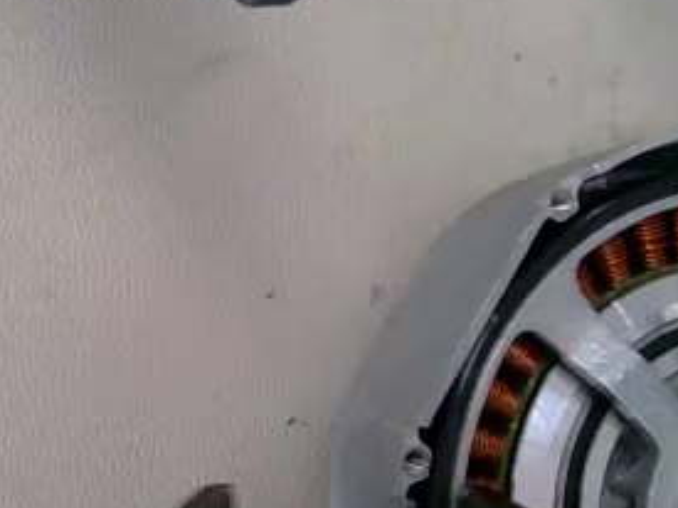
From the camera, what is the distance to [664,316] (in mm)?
120

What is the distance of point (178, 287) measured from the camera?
0.421ft

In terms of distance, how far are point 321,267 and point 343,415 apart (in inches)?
0.81

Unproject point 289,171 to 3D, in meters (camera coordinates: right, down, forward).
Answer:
(-0.007, -0.011, 0.136)

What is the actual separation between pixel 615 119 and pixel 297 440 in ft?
0.23

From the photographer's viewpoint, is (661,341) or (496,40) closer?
(661,341)

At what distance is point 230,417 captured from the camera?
12.8 centimetres

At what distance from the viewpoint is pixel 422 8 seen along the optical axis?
0.15 meters

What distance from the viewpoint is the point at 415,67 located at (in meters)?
0.14

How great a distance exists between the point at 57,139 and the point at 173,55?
1.9 centimetres

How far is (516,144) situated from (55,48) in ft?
0.22

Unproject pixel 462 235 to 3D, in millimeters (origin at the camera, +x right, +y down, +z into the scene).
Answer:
(16, -2, 133)

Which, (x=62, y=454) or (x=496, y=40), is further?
(x=496, y=40)

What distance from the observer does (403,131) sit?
143mm

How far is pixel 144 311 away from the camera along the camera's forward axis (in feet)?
0.41

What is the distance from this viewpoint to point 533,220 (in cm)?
11.4

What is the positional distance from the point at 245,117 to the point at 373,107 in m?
0.02

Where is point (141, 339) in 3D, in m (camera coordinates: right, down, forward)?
(-0.026, 0.011, 0.126)

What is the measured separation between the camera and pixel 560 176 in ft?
0.40

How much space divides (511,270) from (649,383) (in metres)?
0.02
